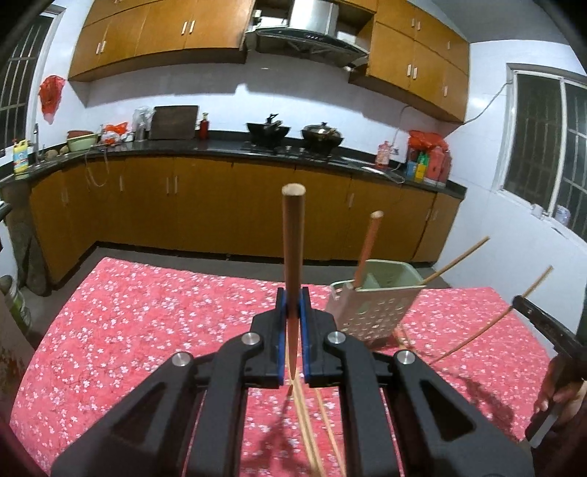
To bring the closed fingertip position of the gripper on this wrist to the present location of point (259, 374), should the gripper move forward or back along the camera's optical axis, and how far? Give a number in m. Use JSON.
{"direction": "back", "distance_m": 0.067}

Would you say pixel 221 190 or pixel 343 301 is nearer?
pixel 343 301

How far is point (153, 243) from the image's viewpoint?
1.411 meters

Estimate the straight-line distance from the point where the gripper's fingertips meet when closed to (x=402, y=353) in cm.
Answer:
7.6

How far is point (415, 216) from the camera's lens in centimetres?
160.9

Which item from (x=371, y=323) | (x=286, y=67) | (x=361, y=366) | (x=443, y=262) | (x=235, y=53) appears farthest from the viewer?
(x=443, y=262)

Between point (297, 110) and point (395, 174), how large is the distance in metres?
0.947

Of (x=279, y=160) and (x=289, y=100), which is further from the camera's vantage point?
(x=289, y=100)

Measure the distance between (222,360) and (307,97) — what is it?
197.0 centimetres

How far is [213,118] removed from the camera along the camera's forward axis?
157.4cm

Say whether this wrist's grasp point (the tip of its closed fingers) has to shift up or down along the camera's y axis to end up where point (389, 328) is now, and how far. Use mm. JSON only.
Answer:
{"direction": "down", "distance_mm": 112}

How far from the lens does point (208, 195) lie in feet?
4.331

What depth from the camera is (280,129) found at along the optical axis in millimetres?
1365

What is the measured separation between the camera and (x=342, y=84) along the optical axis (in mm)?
1575

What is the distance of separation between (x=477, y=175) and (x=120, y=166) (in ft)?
9.058

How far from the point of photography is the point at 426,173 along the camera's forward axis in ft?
5.674

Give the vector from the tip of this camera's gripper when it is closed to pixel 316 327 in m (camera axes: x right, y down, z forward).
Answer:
(0.010, 0.000, -0.046)

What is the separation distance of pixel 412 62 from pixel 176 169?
1937mm

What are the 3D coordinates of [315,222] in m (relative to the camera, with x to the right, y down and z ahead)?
(0.156, -0.117, 1.519)

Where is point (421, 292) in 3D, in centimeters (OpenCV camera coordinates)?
(33.9, 14.1, 51.4)

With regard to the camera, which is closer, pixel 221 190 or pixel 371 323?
pixel 371 323

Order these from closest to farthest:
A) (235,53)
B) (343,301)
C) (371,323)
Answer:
(343,301), (371,323), (235,53)

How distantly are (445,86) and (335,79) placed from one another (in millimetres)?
1021

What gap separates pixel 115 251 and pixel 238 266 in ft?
3.344

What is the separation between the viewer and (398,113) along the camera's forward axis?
1.742 m

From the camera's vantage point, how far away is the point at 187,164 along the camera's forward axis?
1.204m

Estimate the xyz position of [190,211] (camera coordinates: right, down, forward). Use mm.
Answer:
(-658, -178, 1350)
